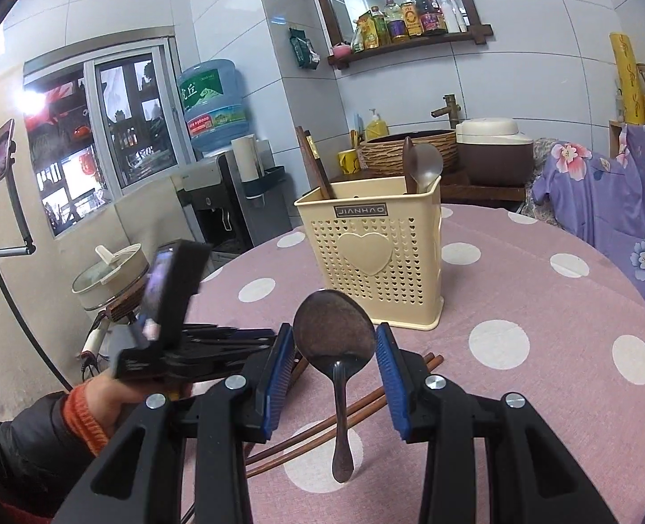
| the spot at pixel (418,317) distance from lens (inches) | 11.0 |
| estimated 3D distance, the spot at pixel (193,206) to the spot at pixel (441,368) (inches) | 46.9 |
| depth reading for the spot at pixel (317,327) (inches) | 4.4 |
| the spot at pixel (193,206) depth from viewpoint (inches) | 44.4 |
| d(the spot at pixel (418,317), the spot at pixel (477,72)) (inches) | 44.0 |
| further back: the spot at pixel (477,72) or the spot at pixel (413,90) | spot at pixel (413,90) |
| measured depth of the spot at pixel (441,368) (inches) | 9.1 |
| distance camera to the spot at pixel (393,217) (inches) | 9.1 |
